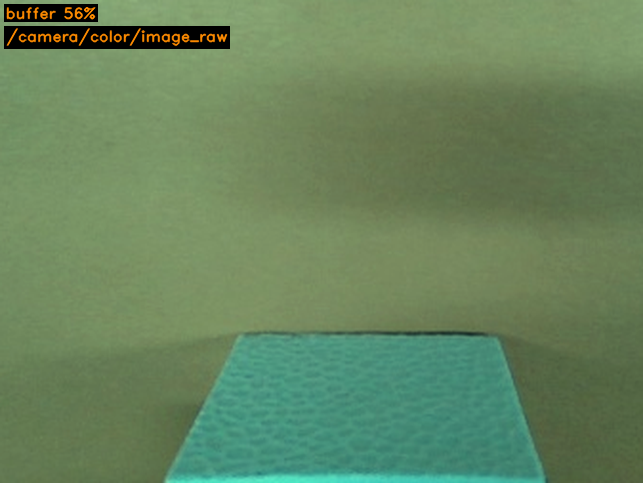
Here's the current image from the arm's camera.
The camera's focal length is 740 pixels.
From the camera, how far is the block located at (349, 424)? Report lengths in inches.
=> 5
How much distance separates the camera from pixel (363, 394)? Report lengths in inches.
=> 6
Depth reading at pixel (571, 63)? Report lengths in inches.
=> 6
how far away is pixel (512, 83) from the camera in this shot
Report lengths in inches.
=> 6
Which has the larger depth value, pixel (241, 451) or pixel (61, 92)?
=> pixel (61, 92)
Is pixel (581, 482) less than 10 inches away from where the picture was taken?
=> yes
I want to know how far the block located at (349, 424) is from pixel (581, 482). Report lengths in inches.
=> 3
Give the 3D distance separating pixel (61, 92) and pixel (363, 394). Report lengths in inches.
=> 4
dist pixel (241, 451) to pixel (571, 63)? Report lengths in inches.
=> 4
